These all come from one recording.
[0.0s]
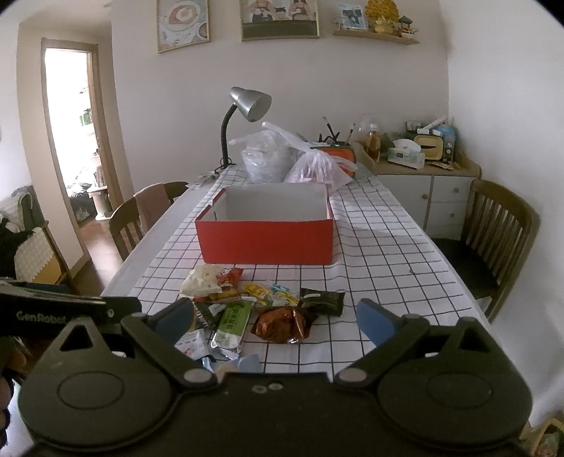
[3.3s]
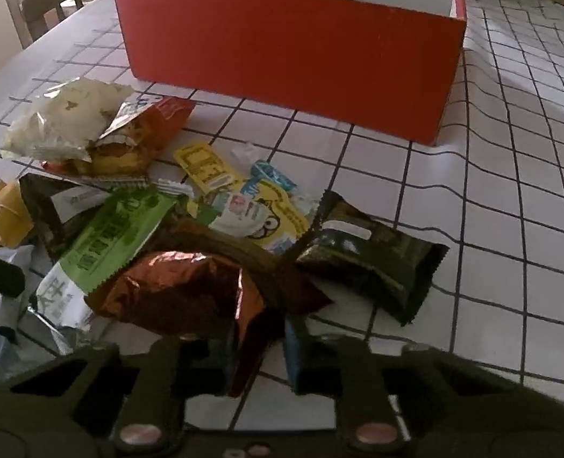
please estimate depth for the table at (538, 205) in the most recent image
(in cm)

I'd estimate 25.3 cm.

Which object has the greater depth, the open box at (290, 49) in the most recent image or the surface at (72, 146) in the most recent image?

The open box at (290, 49) in the most recent image, it's more distant.

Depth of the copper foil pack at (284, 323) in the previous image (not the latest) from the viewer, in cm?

That's 35.6 cm.

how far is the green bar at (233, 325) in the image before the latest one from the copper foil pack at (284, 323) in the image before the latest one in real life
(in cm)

Approximately 8.3 cm.

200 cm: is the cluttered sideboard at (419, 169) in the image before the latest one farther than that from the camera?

no

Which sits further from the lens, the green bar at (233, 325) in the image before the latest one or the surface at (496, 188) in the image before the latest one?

The surface at (496, 188) in the image before the latest one is the farther one.

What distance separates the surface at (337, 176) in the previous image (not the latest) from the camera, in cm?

It's roughly 80.9 cm from the lens.

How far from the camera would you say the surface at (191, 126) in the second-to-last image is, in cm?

The camera is 120.5 cm from the surface at (191, 126) in the second-to-last image.

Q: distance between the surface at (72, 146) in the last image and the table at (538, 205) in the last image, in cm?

Approximately 31.1 cm.

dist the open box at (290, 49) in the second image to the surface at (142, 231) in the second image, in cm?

About 16.1 cm.

